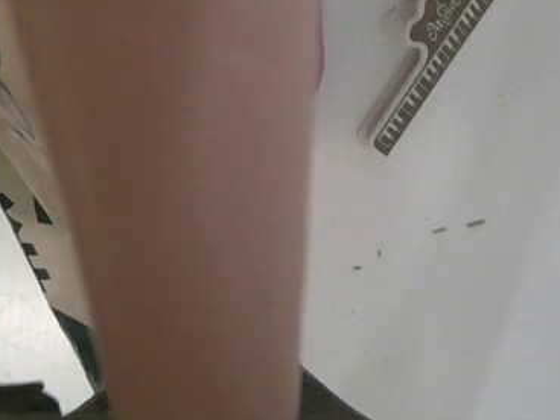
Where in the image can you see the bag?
(181, 155)

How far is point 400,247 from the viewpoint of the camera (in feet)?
1.27

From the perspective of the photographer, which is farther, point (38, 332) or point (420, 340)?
point (420, 340)

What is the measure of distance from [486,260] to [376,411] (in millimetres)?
115

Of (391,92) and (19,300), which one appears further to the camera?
(391,92)

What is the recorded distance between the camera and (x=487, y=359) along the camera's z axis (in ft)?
1.41

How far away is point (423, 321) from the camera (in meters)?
0.41

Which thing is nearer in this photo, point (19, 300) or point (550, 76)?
point (19, 300)

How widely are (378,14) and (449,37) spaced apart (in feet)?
0.14

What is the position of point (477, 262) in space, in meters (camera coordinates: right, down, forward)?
(0.117, 0.032, 0.405)

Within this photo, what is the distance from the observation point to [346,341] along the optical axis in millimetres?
394

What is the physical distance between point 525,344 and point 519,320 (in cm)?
1.9

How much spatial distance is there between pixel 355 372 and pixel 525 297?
11.8 cm

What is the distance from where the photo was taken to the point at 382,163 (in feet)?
1.21

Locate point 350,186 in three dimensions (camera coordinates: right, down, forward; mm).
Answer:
(38, -13, 367)

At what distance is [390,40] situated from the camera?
0.35 meters

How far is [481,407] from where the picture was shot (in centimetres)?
43.8

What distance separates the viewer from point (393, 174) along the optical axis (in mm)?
372
